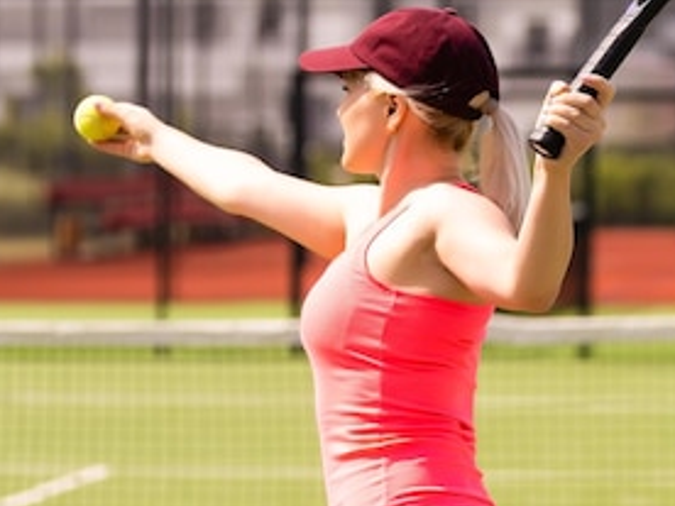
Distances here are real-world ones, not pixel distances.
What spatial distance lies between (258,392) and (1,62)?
1969 inches

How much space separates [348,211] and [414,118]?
39cm

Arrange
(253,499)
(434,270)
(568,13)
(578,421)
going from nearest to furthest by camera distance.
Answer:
1. (434,270)
2. (253,499)
3. (578,421)
4. (568,13)

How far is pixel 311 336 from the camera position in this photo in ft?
14.4

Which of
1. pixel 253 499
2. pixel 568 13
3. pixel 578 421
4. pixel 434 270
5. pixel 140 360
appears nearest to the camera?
pixel 434 270

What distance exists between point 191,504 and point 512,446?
2.93m

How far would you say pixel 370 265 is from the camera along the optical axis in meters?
4.29

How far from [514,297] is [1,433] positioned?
36.9 ft

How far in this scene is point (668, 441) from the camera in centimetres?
1491

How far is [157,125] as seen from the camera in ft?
16.8

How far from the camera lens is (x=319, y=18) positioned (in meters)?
57.2

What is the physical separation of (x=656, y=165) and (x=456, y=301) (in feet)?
137

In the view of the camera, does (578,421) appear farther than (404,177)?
Yes

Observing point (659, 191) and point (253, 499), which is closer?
point (253, 499)

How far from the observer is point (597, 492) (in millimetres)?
12697

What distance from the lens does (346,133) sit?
4373 millimetres

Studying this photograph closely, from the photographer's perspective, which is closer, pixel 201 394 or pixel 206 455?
pixel 206 455

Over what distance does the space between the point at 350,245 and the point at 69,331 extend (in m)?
5.02

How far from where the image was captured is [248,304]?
1024 inches

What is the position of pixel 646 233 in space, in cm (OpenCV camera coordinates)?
(519, -33, 4437)

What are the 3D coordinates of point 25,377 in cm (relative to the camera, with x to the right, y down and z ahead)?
(-218, 87, 1850)

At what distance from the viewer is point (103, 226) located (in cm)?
3339

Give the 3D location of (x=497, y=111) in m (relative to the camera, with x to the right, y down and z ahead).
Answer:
(0.27, -0.24, 4.39)
